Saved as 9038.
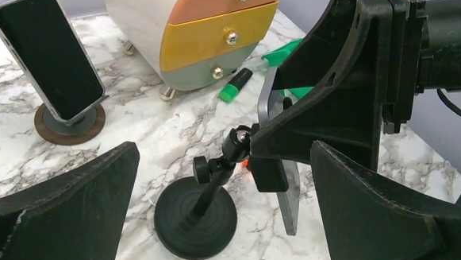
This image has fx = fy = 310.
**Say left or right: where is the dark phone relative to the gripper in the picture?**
left

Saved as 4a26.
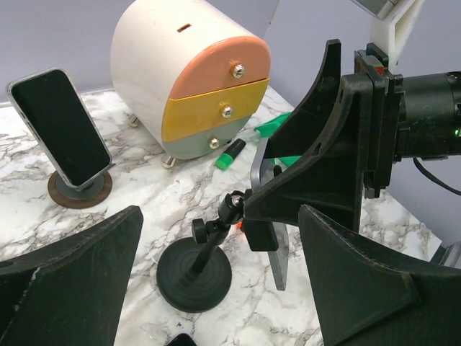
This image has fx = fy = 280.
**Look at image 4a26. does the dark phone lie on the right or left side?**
left

